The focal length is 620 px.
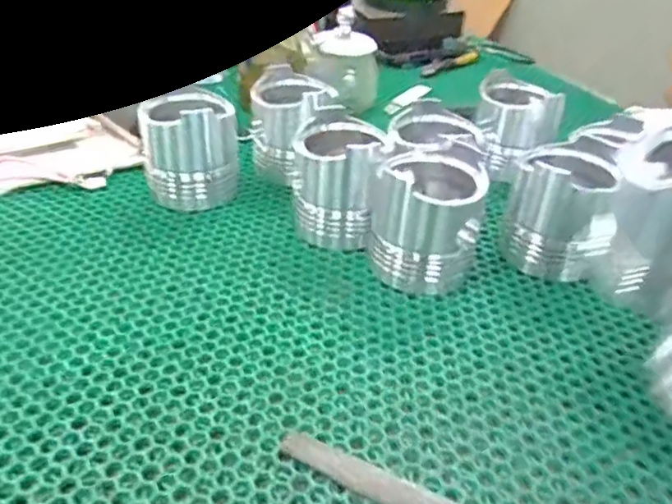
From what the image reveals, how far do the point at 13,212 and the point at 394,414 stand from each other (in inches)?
15.07

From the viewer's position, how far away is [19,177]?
1.893ft

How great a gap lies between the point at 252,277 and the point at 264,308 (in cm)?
3.8

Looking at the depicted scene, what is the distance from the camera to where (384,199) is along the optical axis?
460 millimetres

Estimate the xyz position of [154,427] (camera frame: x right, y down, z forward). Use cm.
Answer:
(-10.7, 10.4, 36.3)

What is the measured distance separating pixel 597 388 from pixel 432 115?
27.1 centimetres

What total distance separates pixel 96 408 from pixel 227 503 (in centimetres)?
10.7

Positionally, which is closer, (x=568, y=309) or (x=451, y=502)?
(x=451, y=502)

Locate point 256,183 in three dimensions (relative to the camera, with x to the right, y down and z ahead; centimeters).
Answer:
(-7.8, -6.8, 60.8)

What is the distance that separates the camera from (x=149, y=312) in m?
0.446

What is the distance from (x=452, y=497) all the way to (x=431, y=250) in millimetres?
201

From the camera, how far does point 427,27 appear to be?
1019mm

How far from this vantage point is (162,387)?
1.278 ft

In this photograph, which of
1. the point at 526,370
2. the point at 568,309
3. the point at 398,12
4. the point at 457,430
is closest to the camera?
the point at 457,430

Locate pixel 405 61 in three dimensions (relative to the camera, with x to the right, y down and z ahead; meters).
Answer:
(0.102, -0.280, 0.907)

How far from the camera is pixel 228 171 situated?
0.573 metres

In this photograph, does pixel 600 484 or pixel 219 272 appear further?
pixel 219 272

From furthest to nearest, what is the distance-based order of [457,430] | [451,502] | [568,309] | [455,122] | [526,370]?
[455,122] > [568,309] > [526,370] > [457,430] > [451,502]

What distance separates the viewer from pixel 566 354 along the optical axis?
0.435 m

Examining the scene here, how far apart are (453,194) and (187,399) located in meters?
0.257

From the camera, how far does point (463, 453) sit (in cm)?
35.9

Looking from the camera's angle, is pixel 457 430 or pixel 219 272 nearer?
pixel 457 430

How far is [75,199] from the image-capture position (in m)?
0.564
